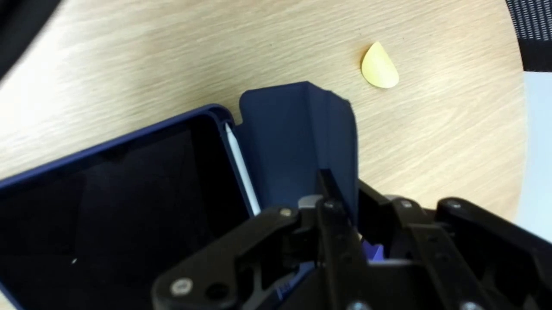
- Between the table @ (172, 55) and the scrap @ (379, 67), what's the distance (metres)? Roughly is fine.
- 0.21 m.
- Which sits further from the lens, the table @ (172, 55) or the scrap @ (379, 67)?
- The scrap.
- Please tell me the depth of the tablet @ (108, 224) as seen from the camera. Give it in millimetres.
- 252 mm.
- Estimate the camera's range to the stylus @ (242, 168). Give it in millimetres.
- 287 mm.
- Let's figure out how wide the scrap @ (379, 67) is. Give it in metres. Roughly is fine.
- 0.04 m.
